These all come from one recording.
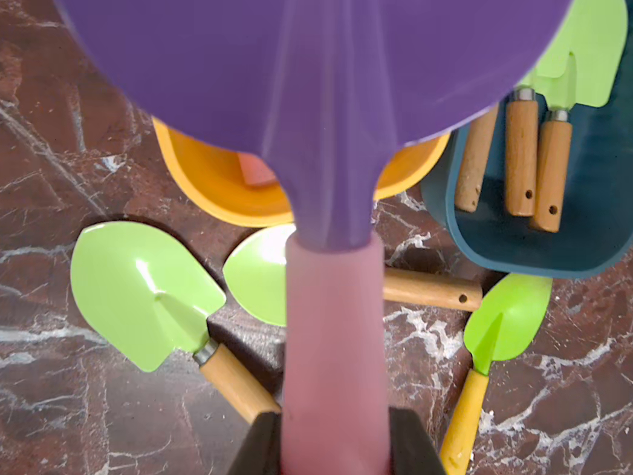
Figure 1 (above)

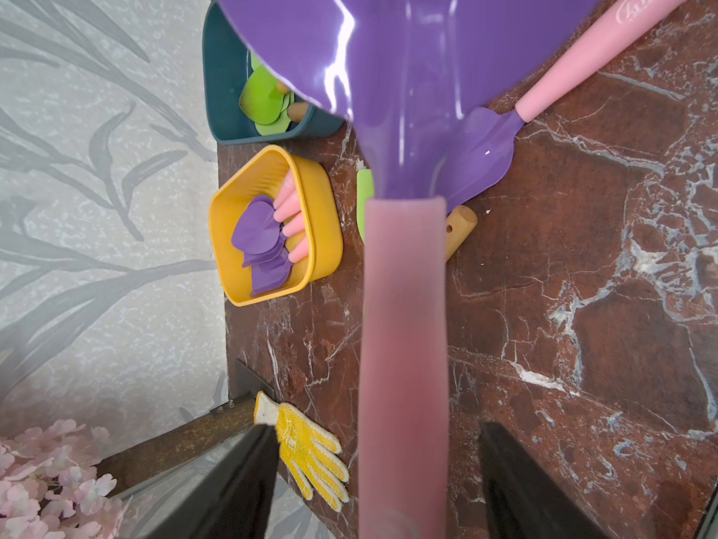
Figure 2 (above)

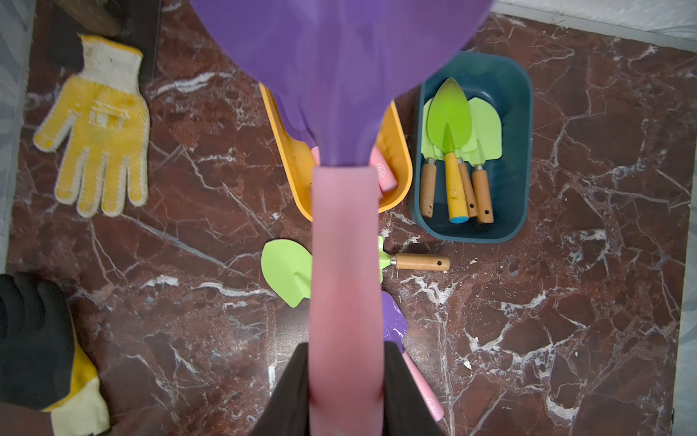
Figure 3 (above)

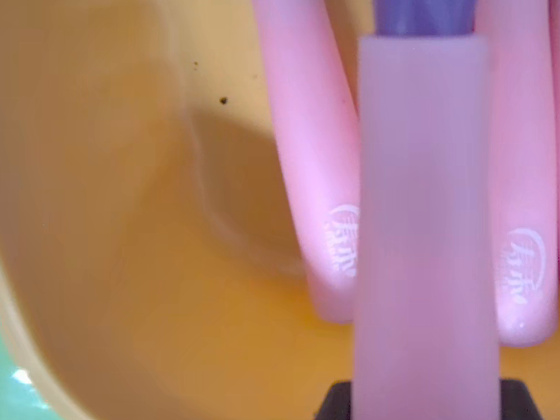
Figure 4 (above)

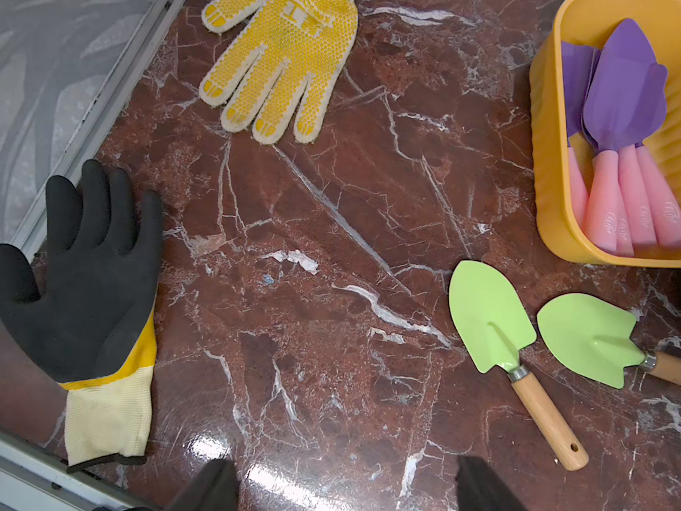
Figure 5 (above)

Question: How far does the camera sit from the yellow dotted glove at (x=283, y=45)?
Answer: 38.0 cm.

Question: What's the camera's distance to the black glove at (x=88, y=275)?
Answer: 30.5 cm.

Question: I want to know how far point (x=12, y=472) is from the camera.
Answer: 30.3 cm.

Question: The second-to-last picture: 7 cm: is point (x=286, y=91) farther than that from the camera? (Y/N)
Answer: Y.

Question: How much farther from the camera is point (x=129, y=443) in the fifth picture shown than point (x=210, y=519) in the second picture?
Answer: 23.5 cm.

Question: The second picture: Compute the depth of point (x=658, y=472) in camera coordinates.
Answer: 20.5 cm.

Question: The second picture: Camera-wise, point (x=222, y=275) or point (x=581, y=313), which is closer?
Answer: Point (x=581, y=313).

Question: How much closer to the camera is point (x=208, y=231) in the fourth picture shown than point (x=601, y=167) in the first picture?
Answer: 15.1 cm.

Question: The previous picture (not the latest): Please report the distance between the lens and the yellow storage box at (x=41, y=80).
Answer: 11.1 cm.

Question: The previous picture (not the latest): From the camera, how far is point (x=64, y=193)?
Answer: 11.9 cm.

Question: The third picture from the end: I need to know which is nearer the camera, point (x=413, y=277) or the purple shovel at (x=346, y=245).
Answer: The purple shovel at (x=346, y=245).

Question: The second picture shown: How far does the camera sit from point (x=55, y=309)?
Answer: 50.6 cm.

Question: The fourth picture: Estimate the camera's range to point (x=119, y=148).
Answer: 13.3 cm.

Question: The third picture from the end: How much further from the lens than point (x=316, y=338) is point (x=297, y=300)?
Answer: 30.5 cm.

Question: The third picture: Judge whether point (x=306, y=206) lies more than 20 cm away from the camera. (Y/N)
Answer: Y.

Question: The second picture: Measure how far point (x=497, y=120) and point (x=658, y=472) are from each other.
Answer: 27.1 cm.

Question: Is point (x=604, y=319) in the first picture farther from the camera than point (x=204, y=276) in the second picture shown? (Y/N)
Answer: N.

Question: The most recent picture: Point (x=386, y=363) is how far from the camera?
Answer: 33.9 cm.

